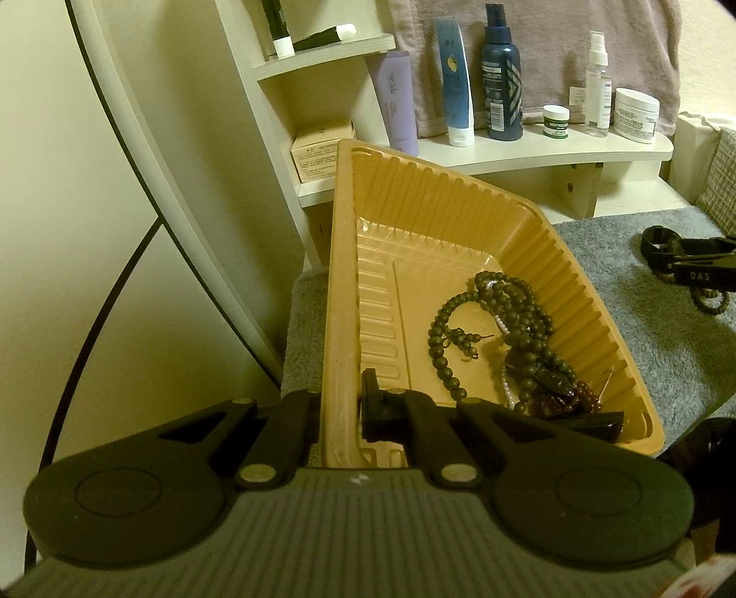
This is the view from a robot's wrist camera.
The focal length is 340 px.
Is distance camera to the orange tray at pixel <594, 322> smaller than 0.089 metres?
No

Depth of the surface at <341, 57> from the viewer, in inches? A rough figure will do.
9 inches

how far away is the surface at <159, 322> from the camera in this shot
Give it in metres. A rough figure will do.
0.33 metres

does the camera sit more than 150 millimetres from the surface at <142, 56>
Yes

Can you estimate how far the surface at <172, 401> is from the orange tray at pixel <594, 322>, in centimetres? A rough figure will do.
40 centimetres

